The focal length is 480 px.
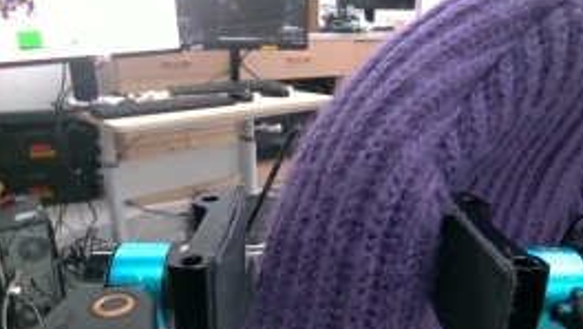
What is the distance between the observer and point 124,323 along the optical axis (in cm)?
6.6

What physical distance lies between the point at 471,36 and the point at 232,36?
181.0 cm

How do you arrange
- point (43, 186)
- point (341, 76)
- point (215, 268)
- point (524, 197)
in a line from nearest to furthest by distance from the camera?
1. point (215, 268)
2. point (524, 197)
3. point (43, 186)
4. point (341, 76)

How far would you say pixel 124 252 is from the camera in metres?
0.087

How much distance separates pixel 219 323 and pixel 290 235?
0.021 m

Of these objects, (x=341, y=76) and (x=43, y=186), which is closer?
(x=43, y=186)

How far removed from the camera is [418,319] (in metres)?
0.091

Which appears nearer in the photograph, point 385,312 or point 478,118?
point 385,312

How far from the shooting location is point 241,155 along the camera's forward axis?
2.009 meters

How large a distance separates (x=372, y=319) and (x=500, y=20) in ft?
0.247

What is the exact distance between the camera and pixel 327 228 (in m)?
0.088

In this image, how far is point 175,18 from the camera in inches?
65.23

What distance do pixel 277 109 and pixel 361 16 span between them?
6.125ft

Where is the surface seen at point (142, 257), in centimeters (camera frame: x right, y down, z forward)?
(-2.7, 1.7, 8.5)

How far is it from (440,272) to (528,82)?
0.052 meters

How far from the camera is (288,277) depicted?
89 mm

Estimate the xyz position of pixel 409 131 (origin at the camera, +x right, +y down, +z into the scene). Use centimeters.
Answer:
(2.7, -0.7, 11.0)

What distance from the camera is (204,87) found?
1827 millimetres

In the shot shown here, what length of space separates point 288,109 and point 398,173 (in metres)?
1.498

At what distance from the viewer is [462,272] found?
84 mm

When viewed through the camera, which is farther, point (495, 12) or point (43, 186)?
point (43, 186)

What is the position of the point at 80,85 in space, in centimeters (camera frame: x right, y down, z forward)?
(-69.7, -26.0, 160.3)

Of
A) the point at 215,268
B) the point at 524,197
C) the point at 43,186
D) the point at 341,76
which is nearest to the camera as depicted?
the point at 215,268
